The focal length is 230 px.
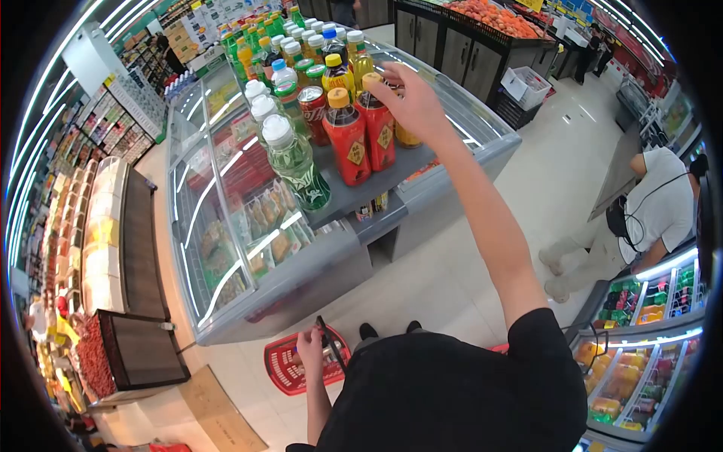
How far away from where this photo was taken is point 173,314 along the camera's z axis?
149.2cm

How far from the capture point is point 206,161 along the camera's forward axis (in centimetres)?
117.7

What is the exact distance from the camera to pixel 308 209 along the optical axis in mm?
458

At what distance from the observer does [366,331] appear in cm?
136.4

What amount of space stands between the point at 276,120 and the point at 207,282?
3.091ft

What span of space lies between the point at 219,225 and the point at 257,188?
1.942ft

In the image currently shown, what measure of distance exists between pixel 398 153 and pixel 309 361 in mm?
522

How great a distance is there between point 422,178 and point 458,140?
0.587m

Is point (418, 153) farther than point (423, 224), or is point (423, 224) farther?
point (423, 224)

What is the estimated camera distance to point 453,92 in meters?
1.029

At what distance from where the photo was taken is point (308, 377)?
0.458 meters

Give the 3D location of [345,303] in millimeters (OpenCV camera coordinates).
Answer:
(-94, 462, 1408)

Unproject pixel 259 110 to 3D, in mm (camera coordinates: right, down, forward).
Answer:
(-154, -183, 295)

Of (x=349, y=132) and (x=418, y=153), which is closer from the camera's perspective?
(x=349, y=132)

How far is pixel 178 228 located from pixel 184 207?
8.49 inches

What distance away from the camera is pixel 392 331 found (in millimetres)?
1351

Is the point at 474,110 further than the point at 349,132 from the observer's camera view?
Yes

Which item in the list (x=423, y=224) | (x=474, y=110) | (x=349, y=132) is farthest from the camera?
(x=423, y=224)

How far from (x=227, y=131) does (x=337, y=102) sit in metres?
1.571

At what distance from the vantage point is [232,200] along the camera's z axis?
1.479 m

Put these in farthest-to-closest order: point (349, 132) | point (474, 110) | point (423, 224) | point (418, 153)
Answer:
1. point (423, 224)
2. point (474, 110)
3. point (418, 153)
4. point (349, 132)

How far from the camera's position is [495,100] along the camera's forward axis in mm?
1774

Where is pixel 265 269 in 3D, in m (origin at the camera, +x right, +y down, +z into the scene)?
(-0.383, 0.157, 0.867)
